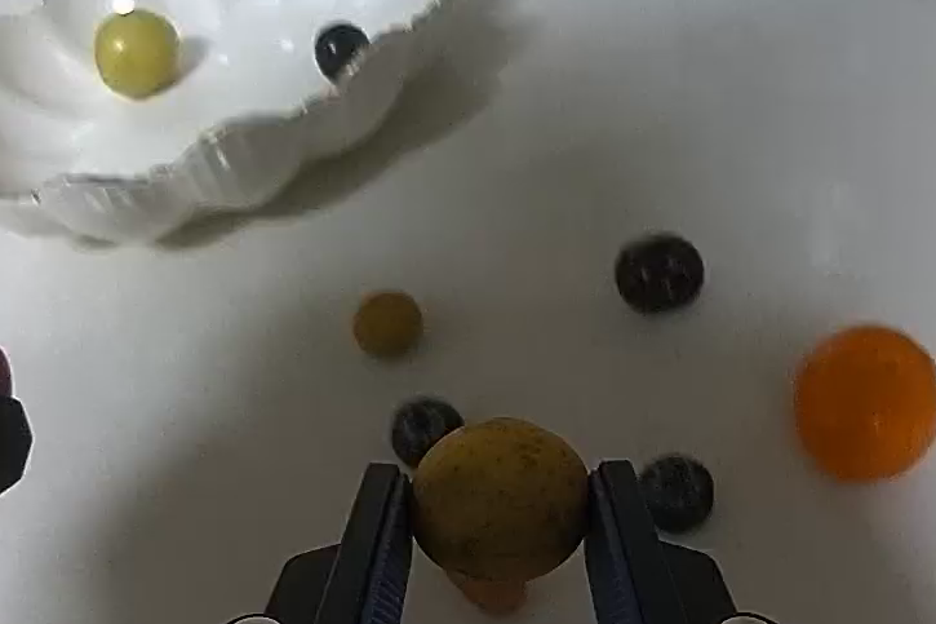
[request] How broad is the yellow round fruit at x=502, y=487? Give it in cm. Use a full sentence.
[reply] Edge to edge, the yellow round fruit at x=502, y=487 spans 2.5 centimetres.
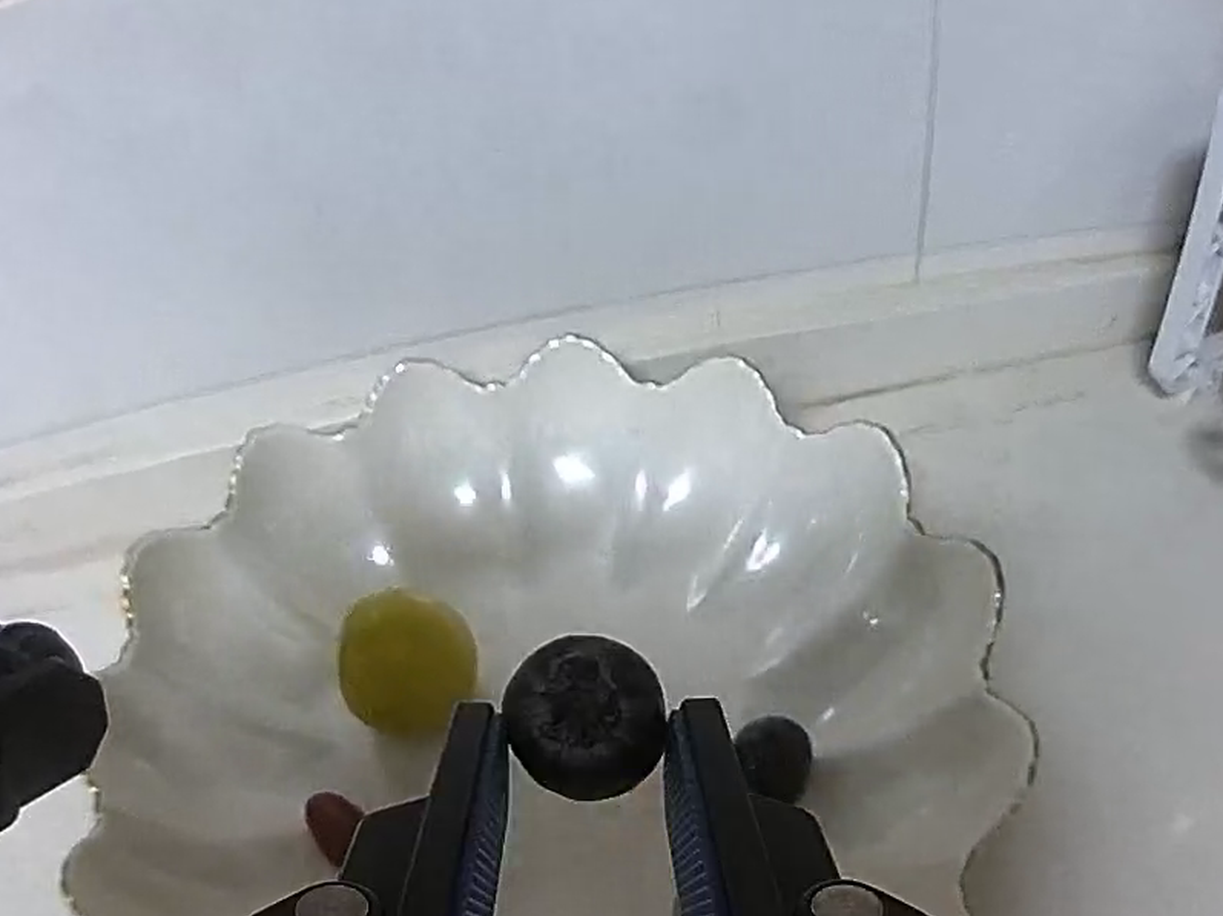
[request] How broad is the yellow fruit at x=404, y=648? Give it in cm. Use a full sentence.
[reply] Edge to edge, the yellow fruit at x=404, y=648 spans 4.4 centimetres.
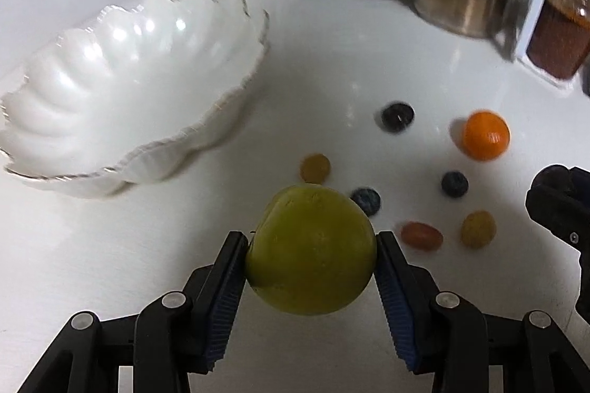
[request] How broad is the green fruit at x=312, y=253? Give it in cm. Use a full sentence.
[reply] Edge to edge, the green fruit at x=312, y=253 spans 4.0 centimetres.
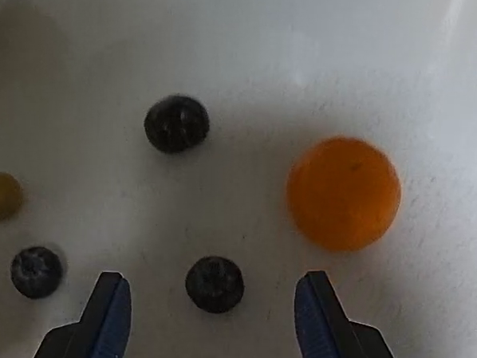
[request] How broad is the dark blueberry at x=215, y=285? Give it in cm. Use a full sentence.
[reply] Edge to edge, the dark blueberry at x=215, y=285 spans 2.2 centimetres.
